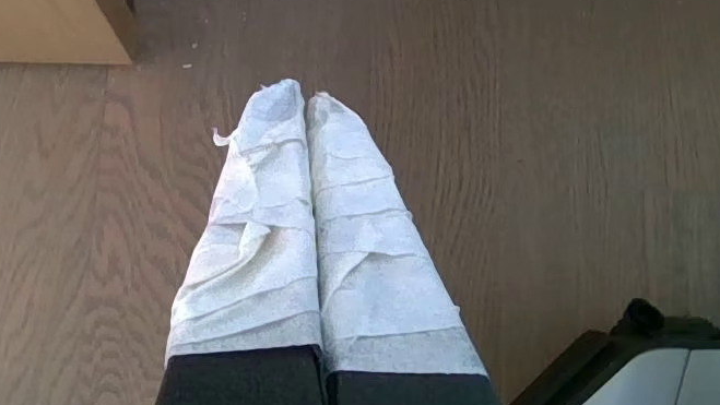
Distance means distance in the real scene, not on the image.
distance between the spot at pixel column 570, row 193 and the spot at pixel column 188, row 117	38.9cm
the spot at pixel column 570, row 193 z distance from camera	75.7cm
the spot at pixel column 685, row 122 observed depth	78.3cm
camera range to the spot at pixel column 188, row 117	70.1cm
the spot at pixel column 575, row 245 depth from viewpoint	75.3cm
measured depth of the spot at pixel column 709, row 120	78.8cm
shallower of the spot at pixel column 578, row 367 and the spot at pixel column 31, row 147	The spot at pixel column 578, row 367
